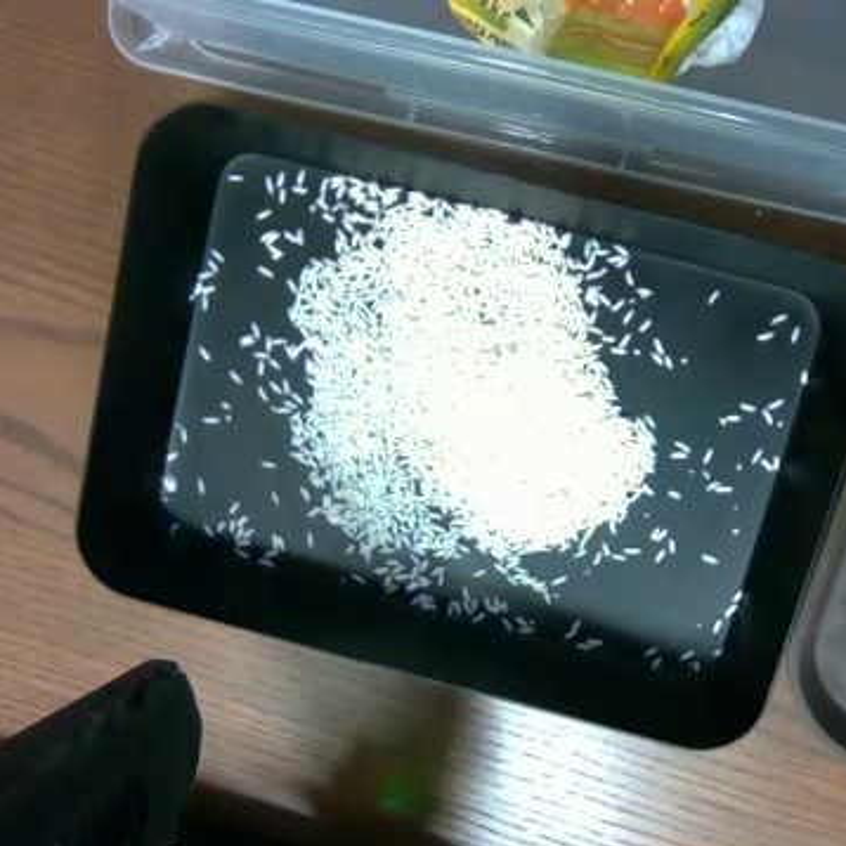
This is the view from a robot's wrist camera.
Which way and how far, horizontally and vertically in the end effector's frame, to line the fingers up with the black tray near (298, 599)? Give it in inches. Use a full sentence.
The in-plane displacement from the gripper axis to the black tray near (298, 599) amounts to 3.9 inches left and 5.4 inches down.

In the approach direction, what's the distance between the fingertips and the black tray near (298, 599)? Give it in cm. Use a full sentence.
The forward distance from the fingertips along the tool axis to the black tray near (298, 599) is 18.9 centimetres.

